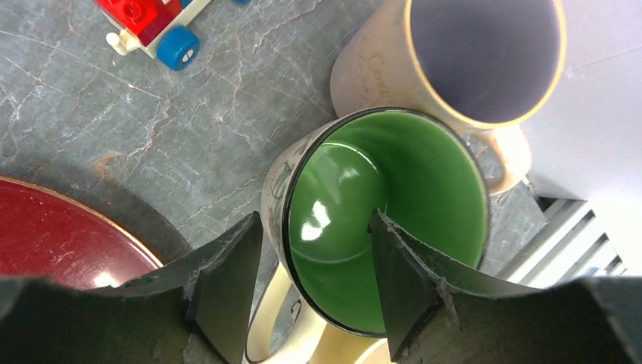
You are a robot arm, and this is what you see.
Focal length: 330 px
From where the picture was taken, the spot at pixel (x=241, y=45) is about 0.230 m away.
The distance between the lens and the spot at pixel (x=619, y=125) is 0.245 m.
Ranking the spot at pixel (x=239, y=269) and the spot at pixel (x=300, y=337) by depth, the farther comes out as the spot at pixel (x=300, y=337).
